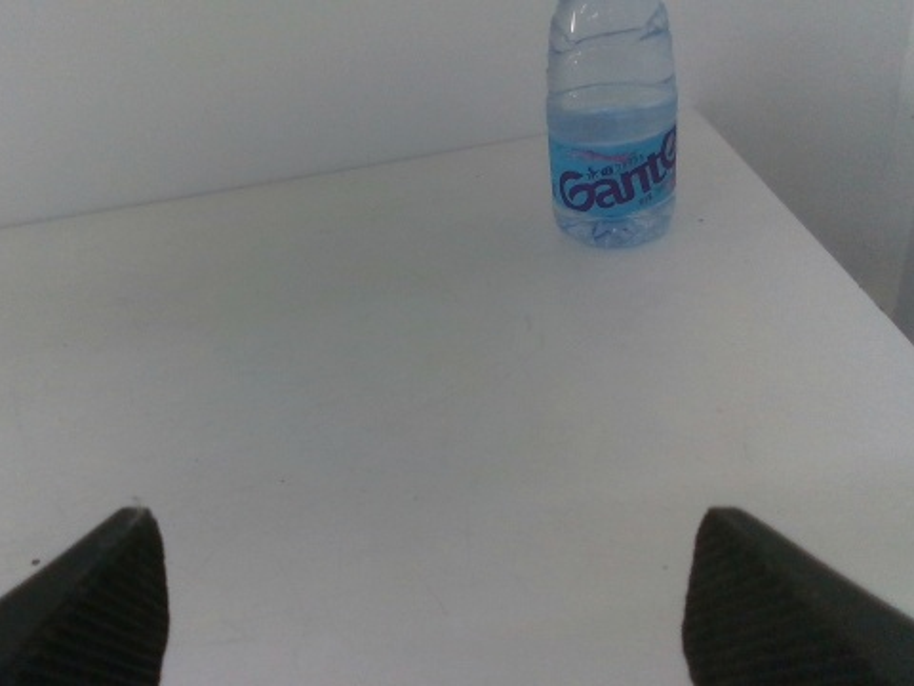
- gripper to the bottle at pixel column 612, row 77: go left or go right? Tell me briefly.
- Easy: right.
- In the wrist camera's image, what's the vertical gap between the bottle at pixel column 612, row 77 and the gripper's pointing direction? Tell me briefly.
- Shift 4.6 cm up to line up.
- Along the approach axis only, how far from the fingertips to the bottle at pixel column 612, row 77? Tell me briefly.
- It's 33.6 cm.
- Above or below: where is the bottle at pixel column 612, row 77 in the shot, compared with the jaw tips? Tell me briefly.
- The bottle at pixel column 612, row 77 appears above the jaw tips in the shot.
